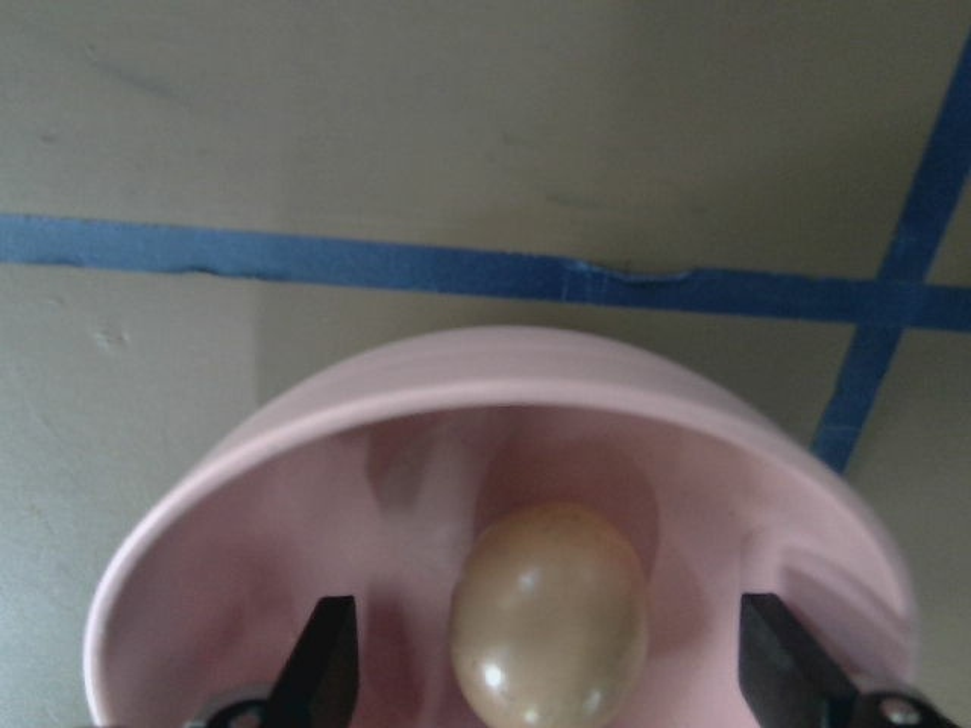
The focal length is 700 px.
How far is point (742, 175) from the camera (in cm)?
12.7
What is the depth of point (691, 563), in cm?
15.2
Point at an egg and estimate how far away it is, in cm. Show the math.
Location: (548, 625)
Endpoints: (451, 615), (647, 615)
Apparent size = 647 - 451 = 196 px
Physical size ~ 4.1 cm
Distance = focal length * physical size / apparent size = 700 * 4.1 / 196 = 14.6 cm
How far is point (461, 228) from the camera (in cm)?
13.1
